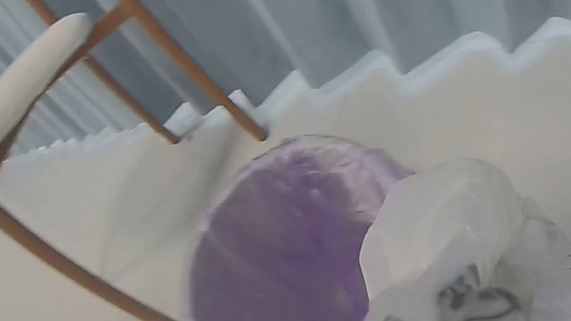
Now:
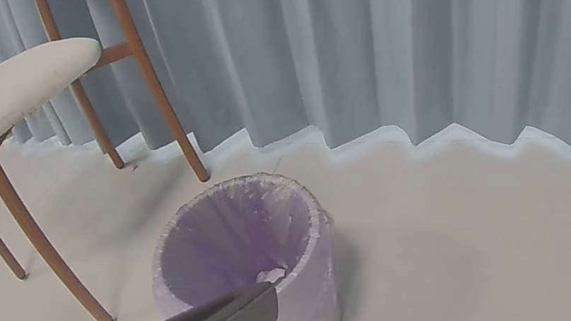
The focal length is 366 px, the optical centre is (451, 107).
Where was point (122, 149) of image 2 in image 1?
[172, 124]
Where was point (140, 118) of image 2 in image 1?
[177, 85]
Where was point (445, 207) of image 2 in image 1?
[565, 129]
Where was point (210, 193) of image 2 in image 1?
[240, 180]
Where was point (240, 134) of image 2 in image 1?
[291, 77]
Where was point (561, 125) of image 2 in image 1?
out of view
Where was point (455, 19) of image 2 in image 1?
out of view
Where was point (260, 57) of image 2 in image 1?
out of view
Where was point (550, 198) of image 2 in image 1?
out of view
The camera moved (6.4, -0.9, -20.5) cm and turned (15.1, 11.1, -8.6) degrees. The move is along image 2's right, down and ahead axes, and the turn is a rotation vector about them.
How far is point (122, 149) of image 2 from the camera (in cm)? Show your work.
Match in image 1: (172, 124)
Lens distortion: too large to triangulate
Estimated depth ≈ 88.4 cm
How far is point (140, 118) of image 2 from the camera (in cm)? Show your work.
Match in image 1: (177, 85)
Lens distortion: too large to triangulate
Estimated depth ≈ 81.9 cm
